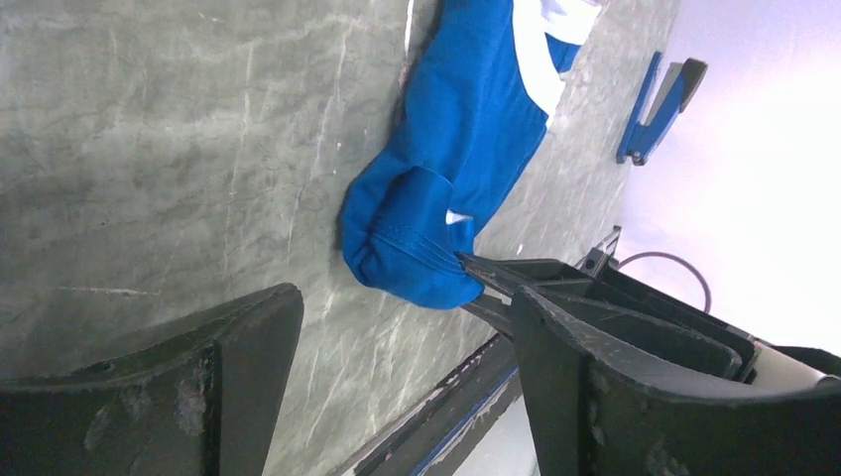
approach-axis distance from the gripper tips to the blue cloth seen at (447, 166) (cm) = 4.9
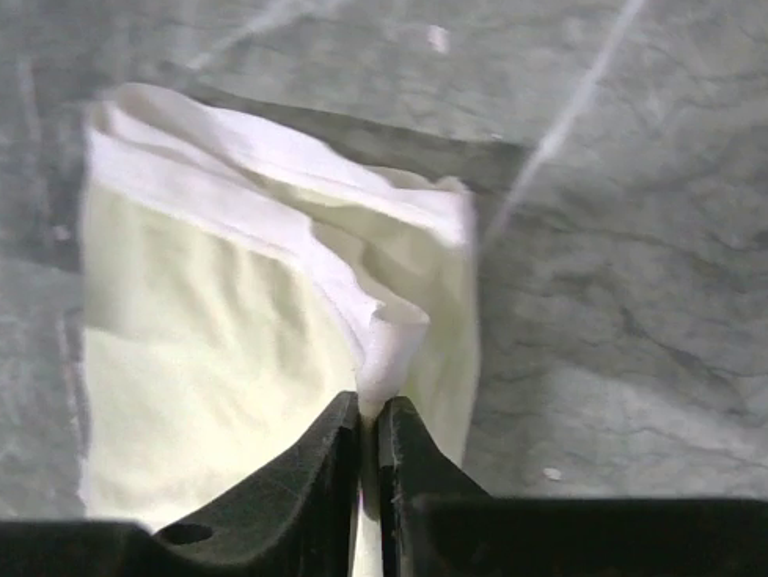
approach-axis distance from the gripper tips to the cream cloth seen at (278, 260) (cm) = 5.1
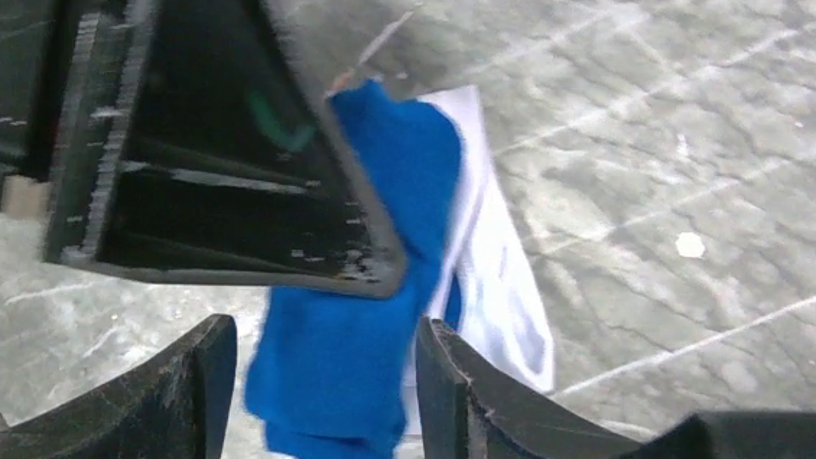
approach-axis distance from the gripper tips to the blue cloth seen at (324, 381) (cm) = 0.6
